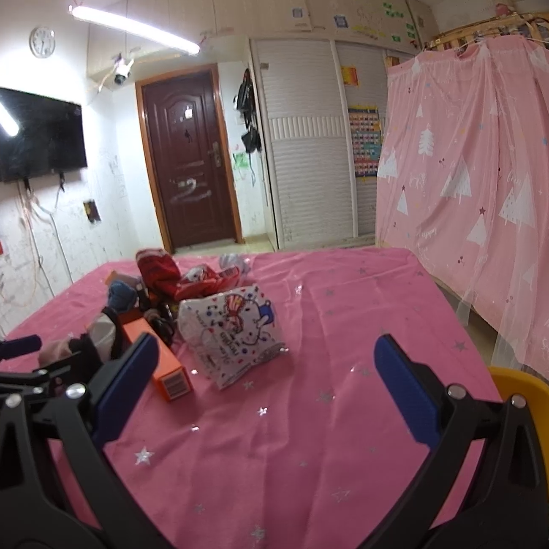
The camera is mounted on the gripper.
What's the actual width across the white cartoon-print wrapper near (231,328)? 68 millimetres.
hey which is further back, the white cartoon-print wrapper near (231,328) or the pink cloth near (313,471) The white cartoon-print wrapper.
